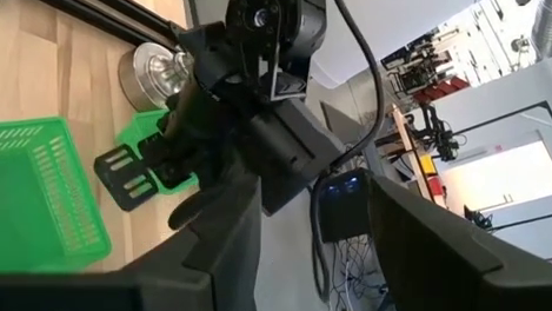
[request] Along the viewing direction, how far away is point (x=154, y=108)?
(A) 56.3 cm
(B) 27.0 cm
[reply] A
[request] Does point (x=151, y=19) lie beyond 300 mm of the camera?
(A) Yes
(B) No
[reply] A
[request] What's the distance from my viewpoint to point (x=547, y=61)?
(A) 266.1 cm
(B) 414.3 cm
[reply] B
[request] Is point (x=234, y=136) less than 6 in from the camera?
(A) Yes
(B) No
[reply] B
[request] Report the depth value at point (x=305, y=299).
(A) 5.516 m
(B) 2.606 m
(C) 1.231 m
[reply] B
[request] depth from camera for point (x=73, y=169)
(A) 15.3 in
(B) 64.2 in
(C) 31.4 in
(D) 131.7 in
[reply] A
